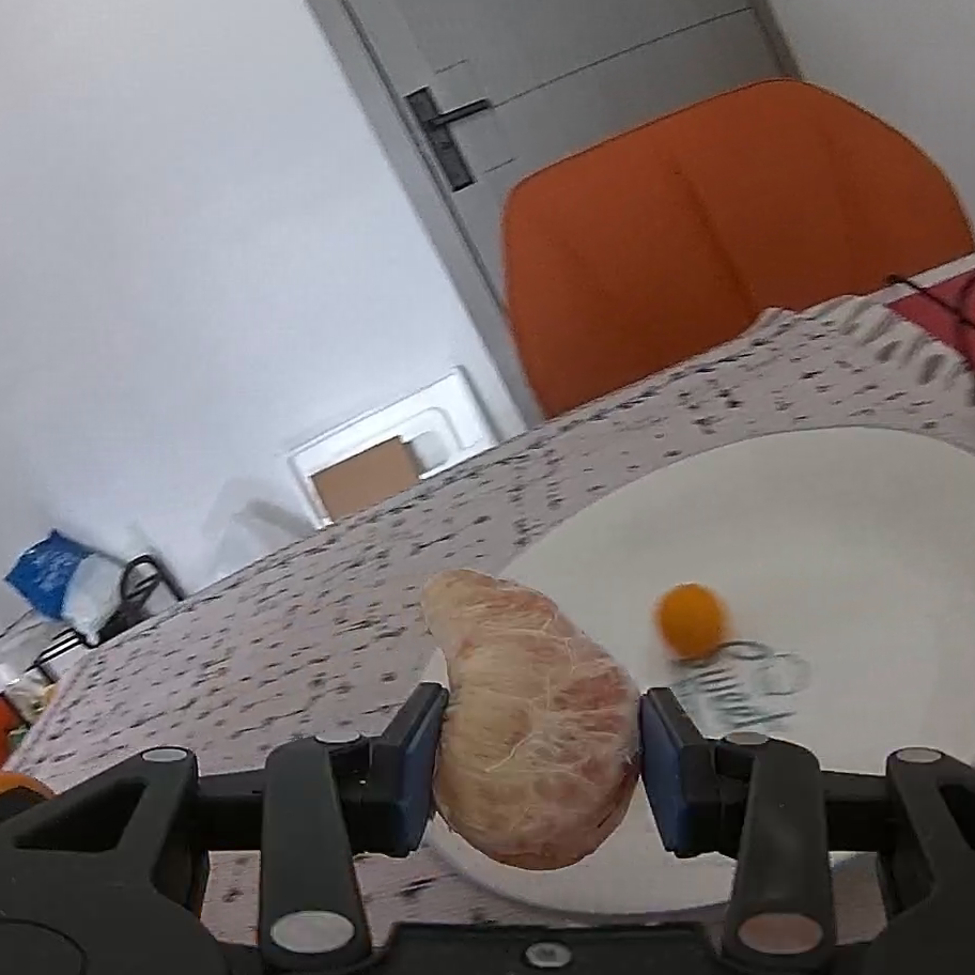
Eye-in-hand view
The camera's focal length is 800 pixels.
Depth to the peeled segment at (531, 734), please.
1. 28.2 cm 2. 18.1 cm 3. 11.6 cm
3

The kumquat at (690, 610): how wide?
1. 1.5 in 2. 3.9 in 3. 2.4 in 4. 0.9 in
4

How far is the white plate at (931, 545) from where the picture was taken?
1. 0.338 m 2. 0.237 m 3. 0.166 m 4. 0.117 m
2

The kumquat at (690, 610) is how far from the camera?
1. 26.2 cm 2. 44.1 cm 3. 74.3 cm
1

